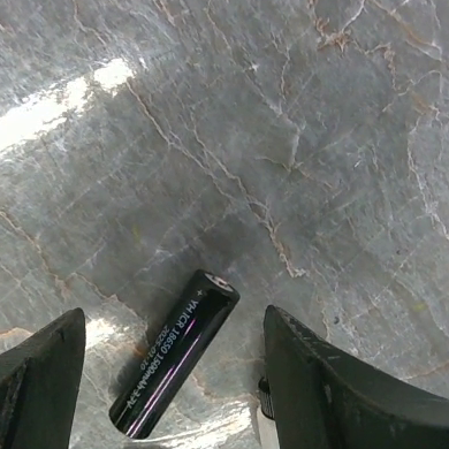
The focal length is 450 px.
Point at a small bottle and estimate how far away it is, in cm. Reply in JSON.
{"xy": [207, 301], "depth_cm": 15.4}
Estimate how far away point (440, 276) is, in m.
0.176
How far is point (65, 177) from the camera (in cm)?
15.1
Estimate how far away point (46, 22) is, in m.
0.137
